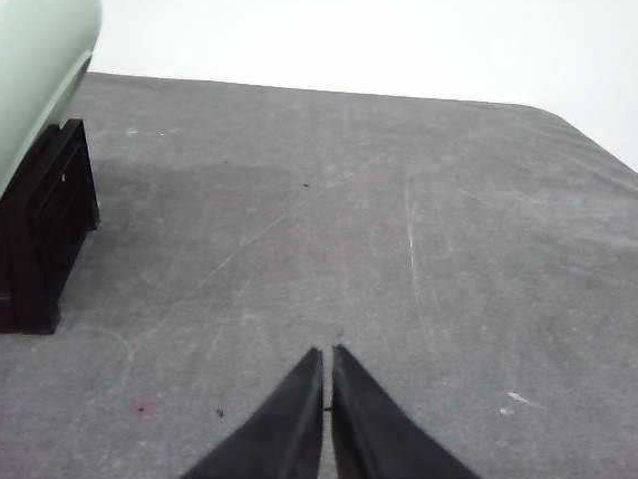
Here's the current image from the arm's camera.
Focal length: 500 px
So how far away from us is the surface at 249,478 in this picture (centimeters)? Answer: 7
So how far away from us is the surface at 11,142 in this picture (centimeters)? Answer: 21
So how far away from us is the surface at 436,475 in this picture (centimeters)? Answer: 7
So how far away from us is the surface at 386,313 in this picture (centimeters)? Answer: 32
